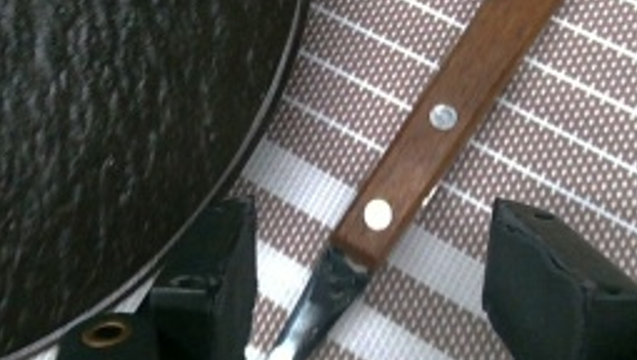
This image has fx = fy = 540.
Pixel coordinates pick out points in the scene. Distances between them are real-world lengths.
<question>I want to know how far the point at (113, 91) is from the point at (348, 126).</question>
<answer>That's roughly 0.058 meters.</answer>
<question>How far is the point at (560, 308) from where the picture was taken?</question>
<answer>Around 0.074 meters.</answer>
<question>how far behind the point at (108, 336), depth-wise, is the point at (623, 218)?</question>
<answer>The point at (623, 218) sits 0.058 meters further back.</answer>
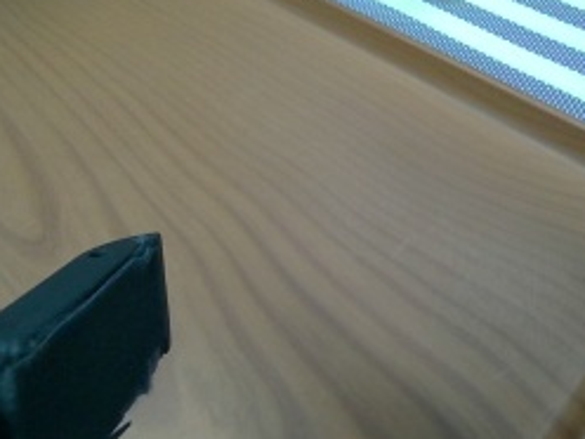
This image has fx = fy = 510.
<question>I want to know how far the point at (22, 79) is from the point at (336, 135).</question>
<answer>That's roughly 0.151 meters.</answer>
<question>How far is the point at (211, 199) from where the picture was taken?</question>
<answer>Around 0.185 meters.</answer>
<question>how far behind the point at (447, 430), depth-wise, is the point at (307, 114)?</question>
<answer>The point at (307, 114) sits 0.066 meters further back.</answer>
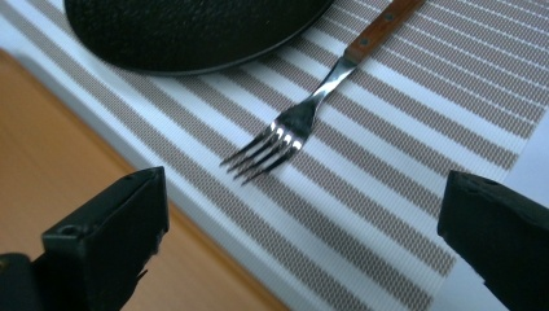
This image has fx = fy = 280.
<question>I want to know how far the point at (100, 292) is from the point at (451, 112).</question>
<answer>That's roughly 0.185 meters.</answer>
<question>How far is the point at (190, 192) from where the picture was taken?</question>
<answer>Around 0.164 meters.</answer>
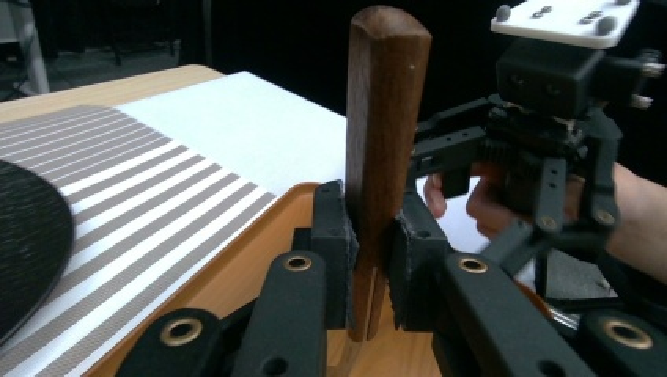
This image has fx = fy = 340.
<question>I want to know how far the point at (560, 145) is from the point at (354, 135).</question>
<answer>That's roughly 0.140 meters.</answer>
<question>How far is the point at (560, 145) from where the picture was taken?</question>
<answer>Around 0.171 meters.</answer>
